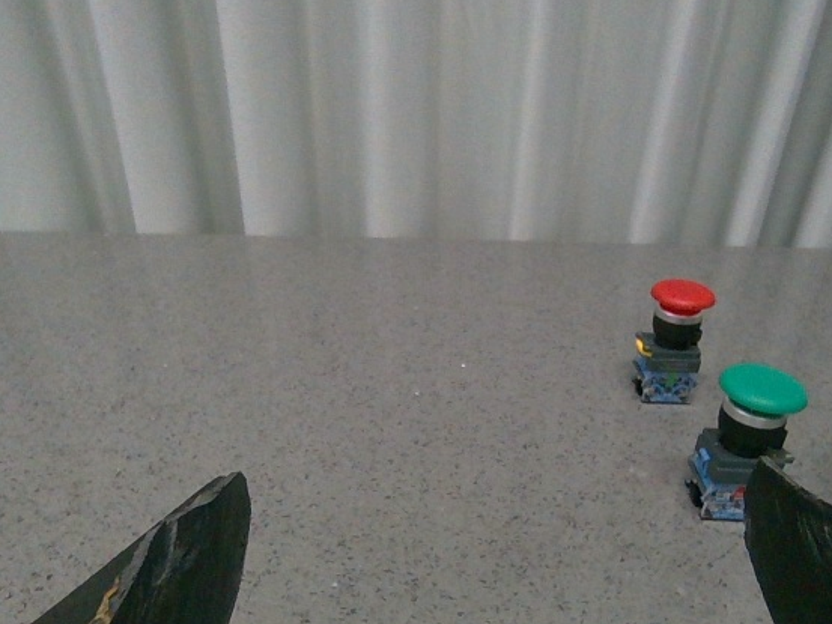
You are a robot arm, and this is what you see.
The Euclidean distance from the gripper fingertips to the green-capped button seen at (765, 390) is 9 in.
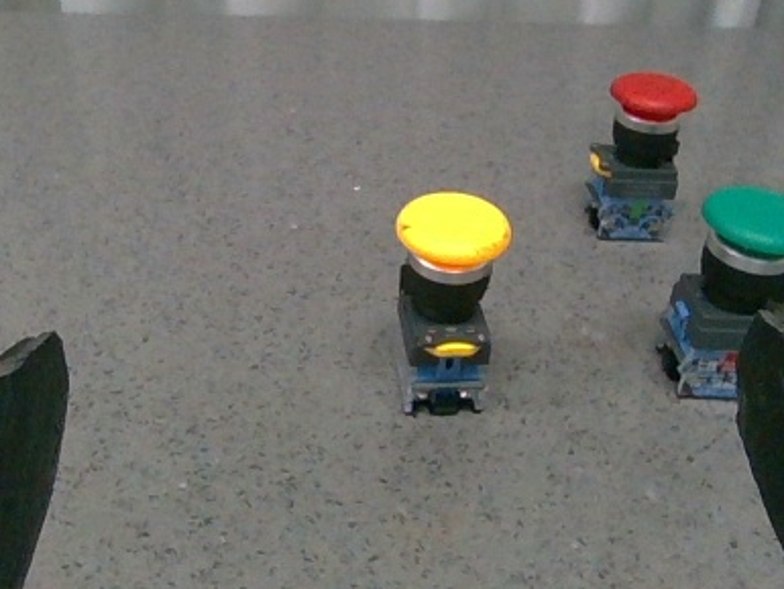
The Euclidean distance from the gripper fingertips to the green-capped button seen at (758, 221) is 9 in.
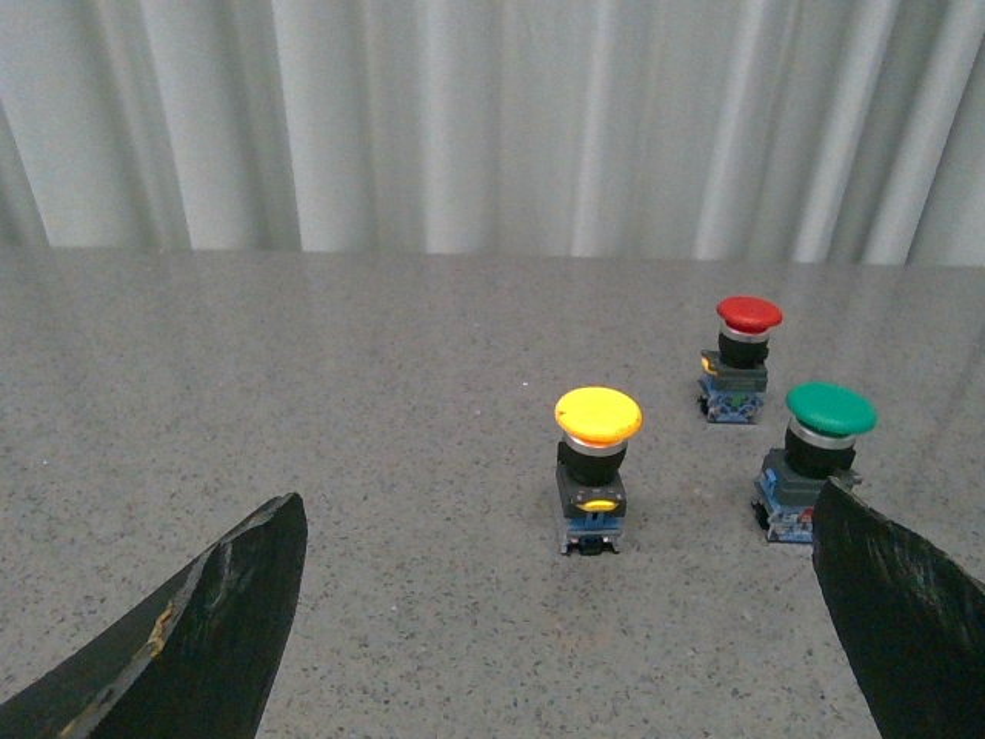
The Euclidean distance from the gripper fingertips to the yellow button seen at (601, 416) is 7 in.
